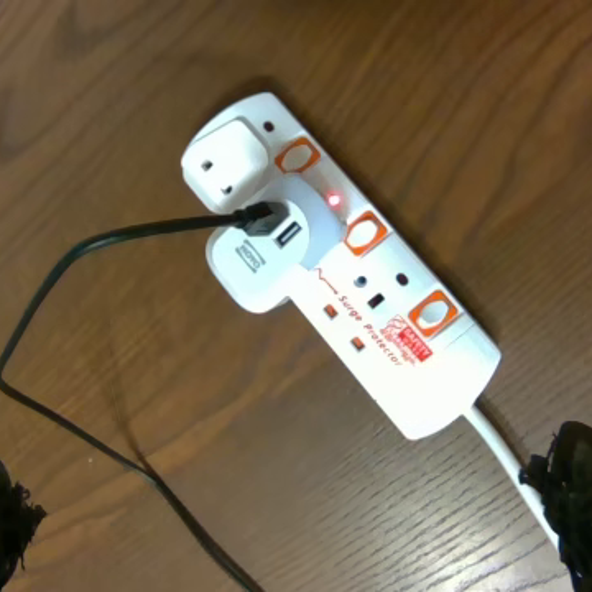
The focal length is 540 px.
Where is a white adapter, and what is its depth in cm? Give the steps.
Pixel: (336, 262)
Endpoints: (198, 134), (453, 420)
Span in the image = sqrt((453 - 198)^2 + (420 - 134)^2) = 383 px
Physical span: about 20.5 cm
Distance from the camera = focal length * physical span / span in the image = 540 * 20.5 / 383 = 28.9 cm
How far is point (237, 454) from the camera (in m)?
0.341
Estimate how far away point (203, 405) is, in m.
0.346
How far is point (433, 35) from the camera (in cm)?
27.9
